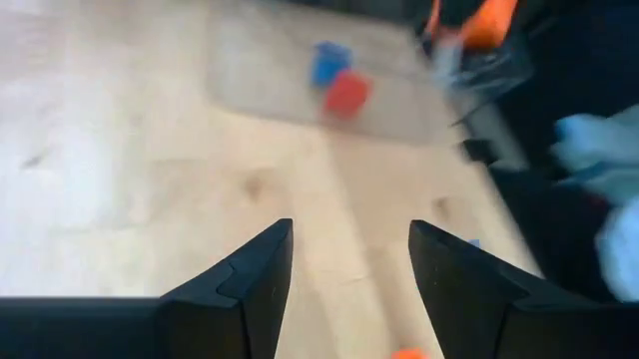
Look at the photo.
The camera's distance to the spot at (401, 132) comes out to 33.5 centimeters.
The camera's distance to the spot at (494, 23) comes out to 15.1 centimeters.
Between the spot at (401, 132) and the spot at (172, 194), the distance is 22.7 centimeters.
